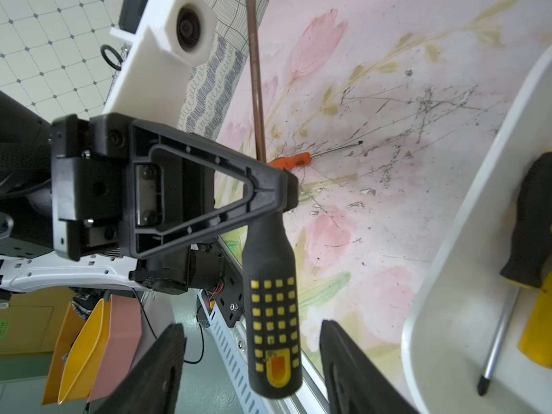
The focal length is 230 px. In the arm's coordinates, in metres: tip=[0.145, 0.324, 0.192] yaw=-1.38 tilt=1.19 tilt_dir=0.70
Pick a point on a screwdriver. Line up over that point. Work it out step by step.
Screwdriver: at (271, 297)
Where the gripper would land: (260, 334)
Error right in the picture: about 0.008 m
Error up in the picture: about 0.013 m
Picture right, in the arm's axes = (cos(yaw), sin(yaw)) = (cos(-1.38), sin(-1.38)) = (0.190, -0.982)
Picture up, in the arm's axes = (-sin(yaw), cos(yaw)) = (0.982, 0.190)
Move = error right * picture right + error up * picture up = 0.008 * (0.190, -0.982) + 0.013 * (0.982, 0.190) = (0.014, -0.005) m
Goal = tip + move = (0.145, 0.324) + (0.014, -0.005) = (0.159, 0.319) m
Length of the move = sqrt(0.014^2 + (-0.005)^2) = 0.015 m
Already lined up (within 0.02 m)? 0.015 < 0.02, so yes
